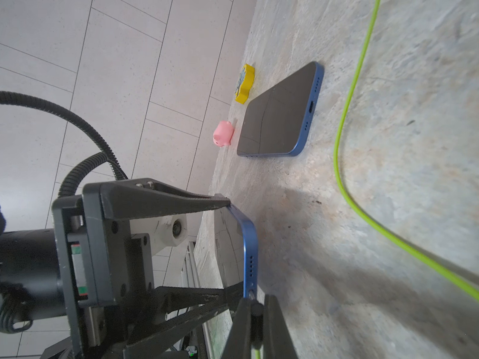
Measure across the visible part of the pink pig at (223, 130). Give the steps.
Real size ≈ 4.5 cm
Opposite edges: (219, 146), (226, 121)
Size in the image = √((226 − 219)² + (146 − 121)²) = 26 px
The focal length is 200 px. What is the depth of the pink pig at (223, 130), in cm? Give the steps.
Depth = focal length × real size ÷ size in the image = 200 × 4.5 ÷ 26 = 34.6 cm
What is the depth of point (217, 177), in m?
0.417
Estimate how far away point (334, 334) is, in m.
0.100
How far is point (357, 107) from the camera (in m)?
0.118
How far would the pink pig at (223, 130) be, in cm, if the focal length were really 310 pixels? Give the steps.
Depth = focal length × real size ÷ size in the image = 310 × 4.5 ÷ 26 = 53.7 cm
